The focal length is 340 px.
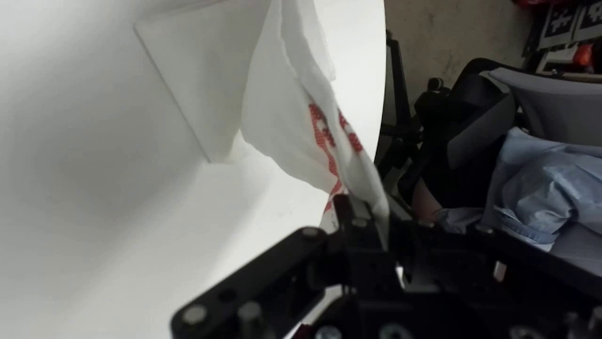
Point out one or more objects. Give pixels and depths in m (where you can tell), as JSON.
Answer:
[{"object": "cloth", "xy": [287, 118]}, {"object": "table", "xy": [141, 235], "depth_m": 0.321}]

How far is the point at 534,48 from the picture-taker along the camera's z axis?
205.8 centimetres

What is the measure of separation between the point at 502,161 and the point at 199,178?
0.792 m

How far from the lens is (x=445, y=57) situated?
1781mm

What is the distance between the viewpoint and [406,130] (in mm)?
1413

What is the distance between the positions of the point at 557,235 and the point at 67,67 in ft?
2.985

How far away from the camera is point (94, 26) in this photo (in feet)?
0.858

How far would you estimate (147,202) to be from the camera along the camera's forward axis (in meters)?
0.317

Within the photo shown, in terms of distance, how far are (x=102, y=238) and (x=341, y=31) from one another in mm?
318

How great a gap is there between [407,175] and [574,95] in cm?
48.1

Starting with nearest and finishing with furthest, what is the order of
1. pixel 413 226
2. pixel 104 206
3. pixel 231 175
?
pixel 413 226, pixel 104 206, pixel 231 175

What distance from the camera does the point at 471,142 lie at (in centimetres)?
81.3

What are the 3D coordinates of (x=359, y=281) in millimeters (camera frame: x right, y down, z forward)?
(15, 29, 91)

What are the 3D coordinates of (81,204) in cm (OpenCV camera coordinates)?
(-18.3, 2.8, 28.6)

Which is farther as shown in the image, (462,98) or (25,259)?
(462,98)

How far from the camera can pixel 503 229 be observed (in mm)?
762

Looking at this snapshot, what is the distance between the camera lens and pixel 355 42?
40.1 centimetres

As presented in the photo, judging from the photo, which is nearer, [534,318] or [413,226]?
[534,318]
